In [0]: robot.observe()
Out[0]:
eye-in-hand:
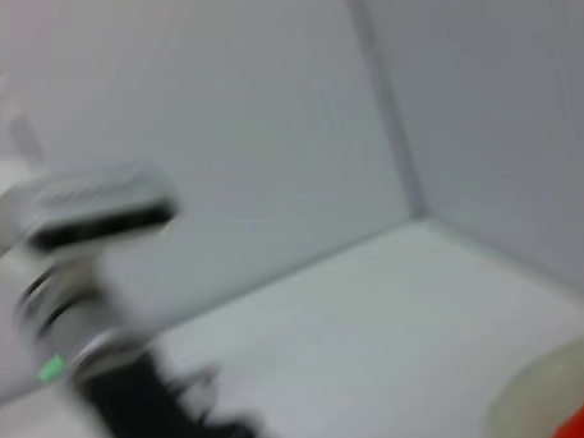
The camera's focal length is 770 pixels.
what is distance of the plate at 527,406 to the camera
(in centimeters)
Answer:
54.6 centimeters.
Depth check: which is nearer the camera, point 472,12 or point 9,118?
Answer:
Point 472,12.
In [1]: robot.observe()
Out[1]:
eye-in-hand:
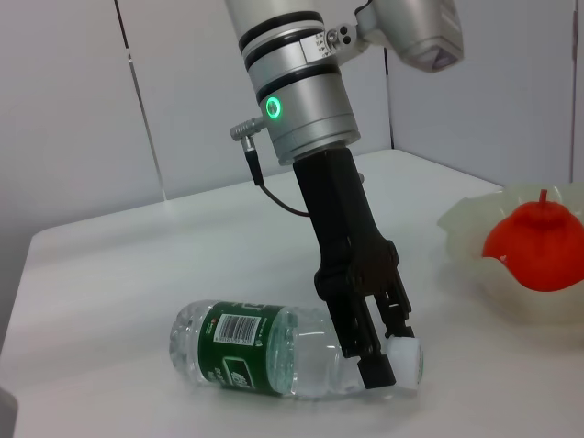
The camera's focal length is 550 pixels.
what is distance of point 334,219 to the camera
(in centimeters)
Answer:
33.6 centimeters.
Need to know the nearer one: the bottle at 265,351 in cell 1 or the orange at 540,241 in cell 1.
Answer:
The bottle.
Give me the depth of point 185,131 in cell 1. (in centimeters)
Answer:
88.7 centimeters.
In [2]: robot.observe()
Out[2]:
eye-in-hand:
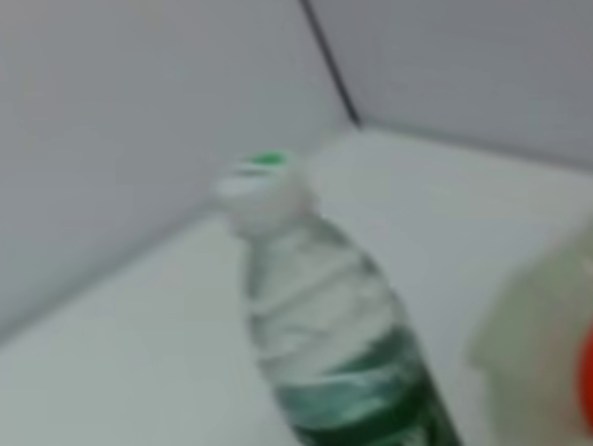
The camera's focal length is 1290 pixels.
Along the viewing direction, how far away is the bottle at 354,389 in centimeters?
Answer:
47.9 centimeters.
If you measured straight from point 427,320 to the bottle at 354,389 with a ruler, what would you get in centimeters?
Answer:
23.6 centimeters.
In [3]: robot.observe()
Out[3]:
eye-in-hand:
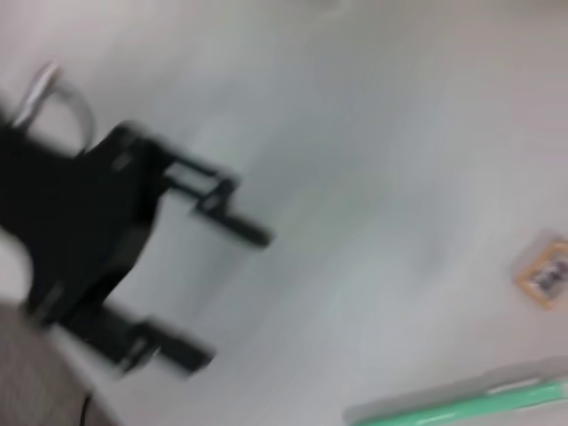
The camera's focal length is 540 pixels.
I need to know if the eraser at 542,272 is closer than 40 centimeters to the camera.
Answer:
Yep.
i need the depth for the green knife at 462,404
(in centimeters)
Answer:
28.9 centimeters.
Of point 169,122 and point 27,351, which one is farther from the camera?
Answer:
Point 27,351.
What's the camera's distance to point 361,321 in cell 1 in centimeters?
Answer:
33.4 centimeters.
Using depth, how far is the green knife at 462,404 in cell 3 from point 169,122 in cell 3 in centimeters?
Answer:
26.6 centimeters.
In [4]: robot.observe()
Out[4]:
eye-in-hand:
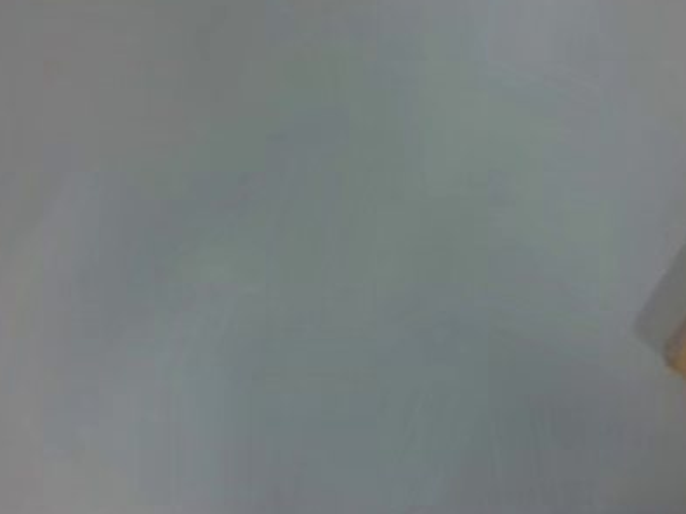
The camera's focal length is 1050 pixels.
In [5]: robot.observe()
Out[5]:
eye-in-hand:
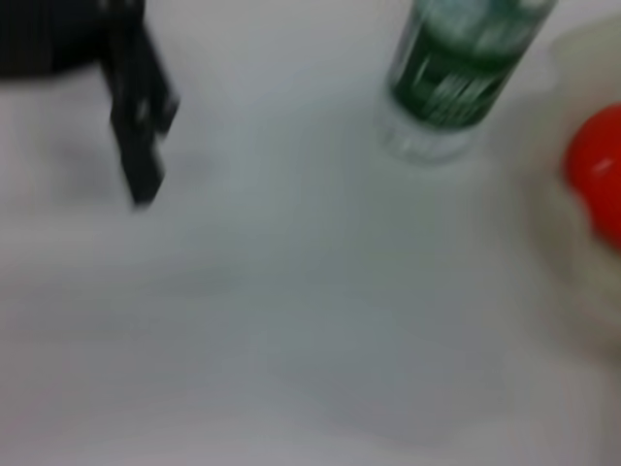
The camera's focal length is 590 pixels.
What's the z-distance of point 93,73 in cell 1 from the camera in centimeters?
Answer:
81.8 centimeters.
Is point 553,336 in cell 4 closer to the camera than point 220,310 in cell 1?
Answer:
Yep.
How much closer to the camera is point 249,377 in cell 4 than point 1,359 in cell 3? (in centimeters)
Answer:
97.0 centimeters.
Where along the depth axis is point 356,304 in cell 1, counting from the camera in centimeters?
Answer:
33.3 centimeters.
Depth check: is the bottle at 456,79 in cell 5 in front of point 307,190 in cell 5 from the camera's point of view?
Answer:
Yep.
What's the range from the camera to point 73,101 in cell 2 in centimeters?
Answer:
93.2 centimeters.
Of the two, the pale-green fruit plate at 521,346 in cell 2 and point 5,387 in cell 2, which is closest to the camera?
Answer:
The pale-green fruit plate at 521,346 in cell 2.
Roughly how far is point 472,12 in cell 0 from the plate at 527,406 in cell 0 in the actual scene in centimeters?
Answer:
35.7 centimeters.
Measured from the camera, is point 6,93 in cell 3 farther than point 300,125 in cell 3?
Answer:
Yep.
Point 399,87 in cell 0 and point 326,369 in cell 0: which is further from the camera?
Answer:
Point 399,87 in cell 0.
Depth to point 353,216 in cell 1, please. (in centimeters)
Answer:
33.6 centimeters.
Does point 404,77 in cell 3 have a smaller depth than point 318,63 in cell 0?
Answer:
Yep.
